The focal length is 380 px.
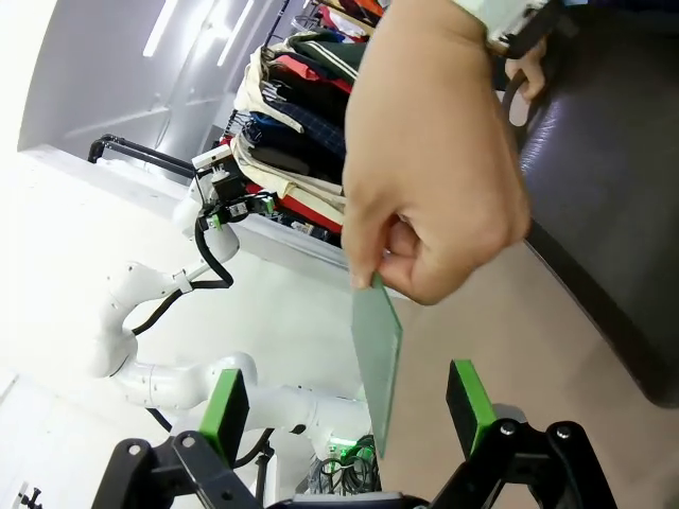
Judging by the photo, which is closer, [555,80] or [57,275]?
[555,80]

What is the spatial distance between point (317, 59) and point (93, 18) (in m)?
1.45

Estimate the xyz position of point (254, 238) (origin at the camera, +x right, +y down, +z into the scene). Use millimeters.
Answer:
(-460, -136, 2013)

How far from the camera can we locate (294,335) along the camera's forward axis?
2.06 m

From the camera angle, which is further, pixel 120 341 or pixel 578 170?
pixel 120 341

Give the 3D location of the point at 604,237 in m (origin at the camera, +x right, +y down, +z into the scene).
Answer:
(0.240, -0.024, 0.289)

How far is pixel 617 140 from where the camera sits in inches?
11.22

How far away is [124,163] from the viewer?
6.500 feet

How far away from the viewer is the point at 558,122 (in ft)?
1.22

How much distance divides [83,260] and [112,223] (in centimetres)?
33.4

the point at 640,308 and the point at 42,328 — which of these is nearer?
the point at 640,308

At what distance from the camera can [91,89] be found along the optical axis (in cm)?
199.6

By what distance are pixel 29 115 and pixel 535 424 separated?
93.67 inches

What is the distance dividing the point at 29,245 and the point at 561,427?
8.267 ft

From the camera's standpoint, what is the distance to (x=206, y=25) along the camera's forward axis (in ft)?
11.21

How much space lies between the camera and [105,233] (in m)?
1.75

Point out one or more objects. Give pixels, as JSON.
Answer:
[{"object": "PCB", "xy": [379, 351]}]

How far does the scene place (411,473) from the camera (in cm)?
46.1
